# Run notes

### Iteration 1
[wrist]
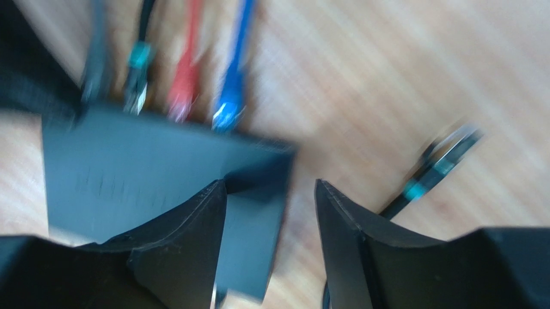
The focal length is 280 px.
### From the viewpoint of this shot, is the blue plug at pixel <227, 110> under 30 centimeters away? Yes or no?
yes

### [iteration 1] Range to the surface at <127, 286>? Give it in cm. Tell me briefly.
Looks like 5.5 centimeters.

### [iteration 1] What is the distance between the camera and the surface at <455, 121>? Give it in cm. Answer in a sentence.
It's about 14.1 centimeters away.


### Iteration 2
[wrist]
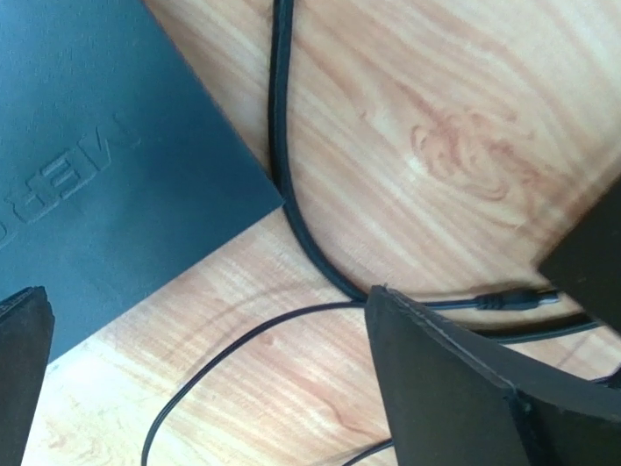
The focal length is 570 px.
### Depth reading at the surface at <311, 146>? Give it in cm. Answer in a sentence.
It's roughly 20.5 centimeters from the lens.

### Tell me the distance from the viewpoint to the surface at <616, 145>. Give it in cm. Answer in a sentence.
The surface at <616, 145> sits about 23.2 centimeters away.

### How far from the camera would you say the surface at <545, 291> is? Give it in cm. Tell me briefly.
Approximately 24.9 centimeters.

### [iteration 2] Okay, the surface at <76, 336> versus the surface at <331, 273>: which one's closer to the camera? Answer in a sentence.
The surface at <76, 336> is the nearer one.

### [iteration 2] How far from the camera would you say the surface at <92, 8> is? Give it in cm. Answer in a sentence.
The camera is 15.0 centimeters from the surface at <92, 8>.


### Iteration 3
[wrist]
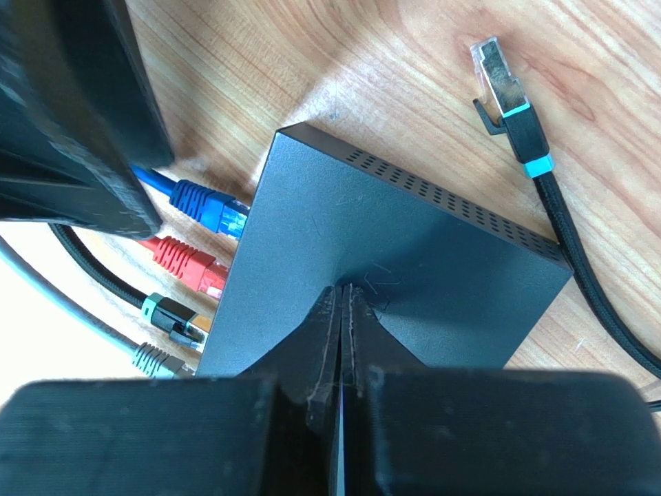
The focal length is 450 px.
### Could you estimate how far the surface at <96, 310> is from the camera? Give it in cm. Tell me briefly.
22.0 centimeters.

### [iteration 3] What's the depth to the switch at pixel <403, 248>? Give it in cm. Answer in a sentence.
The camera is 13.8 centimeters from the switch at pixel <403, 248>.

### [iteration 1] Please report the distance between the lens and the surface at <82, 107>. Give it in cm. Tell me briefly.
16.0 centimeters.

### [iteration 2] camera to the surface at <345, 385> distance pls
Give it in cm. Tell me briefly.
Depth: 24.9 centimeters.

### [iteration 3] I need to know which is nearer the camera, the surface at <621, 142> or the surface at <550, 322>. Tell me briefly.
The surface at <621, 142>, I think.

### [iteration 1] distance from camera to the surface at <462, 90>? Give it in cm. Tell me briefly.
13.7 centimeters or so.

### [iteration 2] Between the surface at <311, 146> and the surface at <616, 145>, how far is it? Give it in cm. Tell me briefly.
About 11.5 centimeters.

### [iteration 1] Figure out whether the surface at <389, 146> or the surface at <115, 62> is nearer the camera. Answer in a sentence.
That's the surface at <389, 146>.

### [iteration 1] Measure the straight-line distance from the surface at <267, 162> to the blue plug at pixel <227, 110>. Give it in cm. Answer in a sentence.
It's about 3.6 centimeters.

